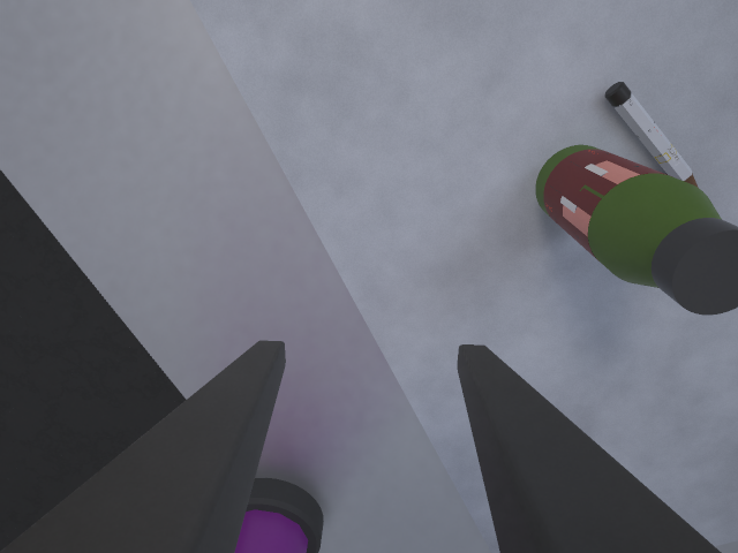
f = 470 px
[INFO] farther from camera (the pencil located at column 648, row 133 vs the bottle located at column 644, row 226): the pencil
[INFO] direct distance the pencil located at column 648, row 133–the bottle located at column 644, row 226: 10 centimetres
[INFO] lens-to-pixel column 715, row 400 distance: 32 centimetres
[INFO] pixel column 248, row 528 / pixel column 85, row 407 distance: 114 centimetres
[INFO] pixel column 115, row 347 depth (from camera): 117 centimetres
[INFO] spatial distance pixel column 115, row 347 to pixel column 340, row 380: 104 centimetres
